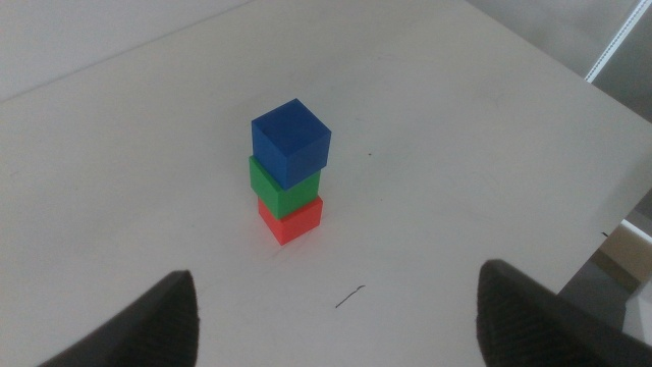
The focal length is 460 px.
Which has the lower depth value, the point at [153, 259] or the point at [25, 129]? Use a full sentence. Between the point at [153, 259] and the point at [25, 129], the one closer to the camera is the point at [153, 259].
Which has the lower depth value, the point at [33, 23] or the point at [303, 18]? Use a full sentence. Between the point at [33, 23] and the point at [303, 18], the one closer to the camera is the point at [33, 23].
Which has the lower depth value, the point at [118, 256] or the point at [415, 171]? Use a full sentence. Between the point at [118, 256] and the point at [415, 171], the one closer to the camera is the point at [118, 256].
What's the length of the vector from the point at [153, 259] to the point at [33, 23]? Measure in centimeters. Use a full sentence. The distance from the point at [153, 259] to the point at [33, 23] is 32cm.
what depth is the point at [14, 167] at
Measure in centimeters. Use a full sentence. The depth of the point at [14, 167] is 54cm.
What distance separates the point at [303, 18] from the point at [25, 129]? Measure in centimeters. Use a full sentence. Taking depth into account, the point at [303, 18] and the point at [25, 129] are 45cm apart.
